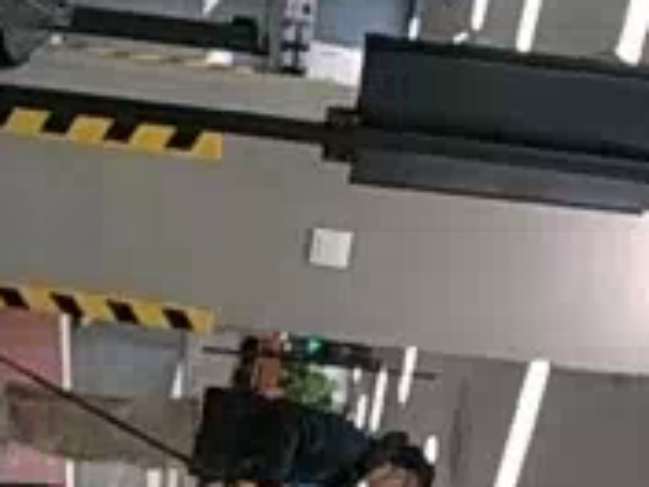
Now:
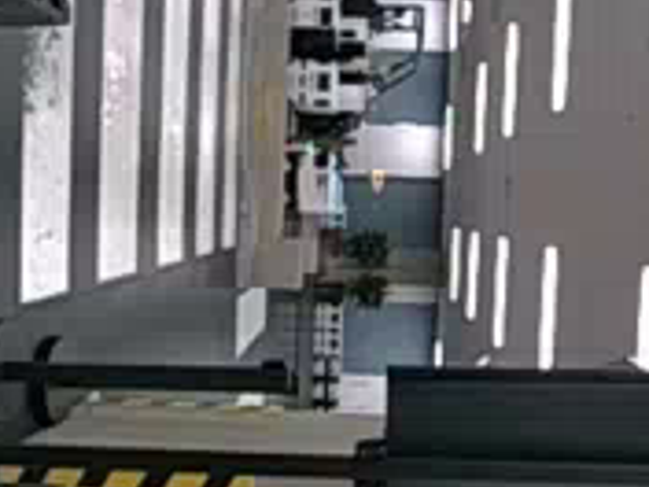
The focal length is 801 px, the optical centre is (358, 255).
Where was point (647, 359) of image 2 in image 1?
[629, 54]
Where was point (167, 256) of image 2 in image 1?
out of view
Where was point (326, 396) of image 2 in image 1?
[295, 63]
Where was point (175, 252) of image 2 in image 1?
out of view
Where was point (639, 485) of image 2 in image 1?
[602, 176]
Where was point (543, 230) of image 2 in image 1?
out of view
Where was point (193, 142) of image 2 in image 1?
out of view
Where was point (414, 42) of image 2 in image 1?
out of view
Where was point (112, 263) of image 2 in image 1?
out of view
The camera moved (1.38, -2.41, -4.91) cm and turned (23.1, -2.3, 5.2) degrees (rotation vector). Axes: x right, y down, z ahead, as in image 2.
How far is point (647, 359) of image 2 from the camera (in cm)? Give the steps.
In image 1: (629, 54)
Lens distortion: small
With the camera's turn undone = (629, 54) rotated by (-23.1, 2.3, -5.2) degrees = (654, 356)
Parallax in x = 654 − 647 = 7 px, too small to triangulate
Estimated depth ≈ 454.8 cm
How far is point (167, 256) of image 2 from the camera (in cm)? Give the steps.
In image 1: out of view, so can't triangulate
Estimated depth ≈ 449.0 cm
